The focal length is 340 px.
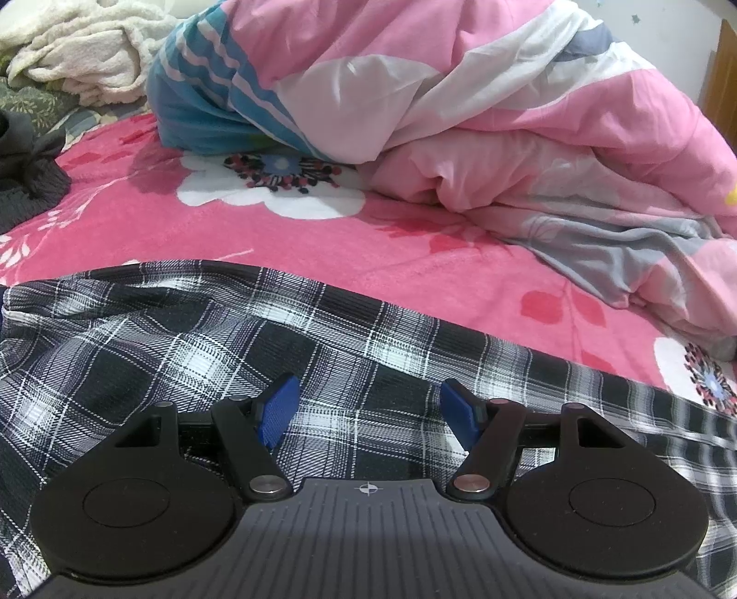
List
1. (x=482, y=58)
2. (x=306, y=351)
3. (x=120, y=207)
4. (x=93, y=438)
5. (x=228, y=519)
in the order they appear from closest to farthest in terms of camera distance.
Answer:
1. (x=228, y=519)
2. (x=93, y=438)
3. (x=306, y=351)
4. (x=482, y=58)
5. (x=120, y=207)

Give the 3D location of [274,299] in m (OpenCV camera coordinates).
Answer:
(-0.048, -0.002, 0.170)

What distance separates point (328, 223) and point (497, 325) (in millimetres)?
163

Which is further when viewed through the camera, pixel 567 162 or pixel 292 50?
pixel 567 162

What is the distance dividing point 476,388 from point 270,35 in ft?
0.932

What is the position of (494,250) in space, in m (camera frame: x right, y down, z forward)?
(0.117, -0.050, 0.308)

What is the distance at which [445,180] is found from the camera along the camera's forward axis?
0.282 metres

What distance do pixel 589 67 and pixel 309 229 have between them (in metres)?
0.292

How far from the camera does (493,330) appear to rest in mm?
231

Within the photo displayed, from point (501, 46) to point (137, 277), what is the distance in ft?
0.957

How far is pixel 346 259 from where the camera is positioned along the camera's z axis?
25.7 centimetres

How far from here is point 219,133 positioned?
0.299 meters

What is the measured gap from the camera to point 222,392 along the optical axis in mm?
133

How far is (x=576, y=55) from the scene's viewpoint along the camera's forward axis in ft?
0.658

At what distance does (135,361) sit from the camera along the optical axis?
12.3 centimetres

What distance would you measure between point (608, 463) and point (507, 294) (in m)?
0.224

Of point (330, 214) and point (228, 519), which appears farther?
point (330, 214)

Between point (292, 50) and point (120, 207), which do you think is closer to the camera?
point (292, 50)

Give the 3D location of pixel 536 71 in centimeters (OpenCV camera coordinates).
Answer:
(13.3, -18.6, 20.7)

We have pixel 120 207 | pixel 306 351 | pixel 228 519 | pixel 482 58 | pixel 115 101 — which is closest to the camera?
pixel 228 519

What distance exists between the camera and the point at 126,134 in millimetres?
382

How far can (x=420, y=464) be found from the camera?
133 mm

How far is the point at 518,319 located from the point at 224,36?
31.5 cm
